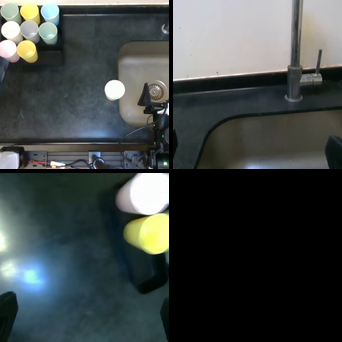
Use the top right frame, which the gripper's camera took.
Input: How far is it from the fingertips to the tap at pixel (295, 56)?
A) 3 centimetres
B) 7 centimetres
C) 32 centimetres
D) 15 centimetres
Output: C
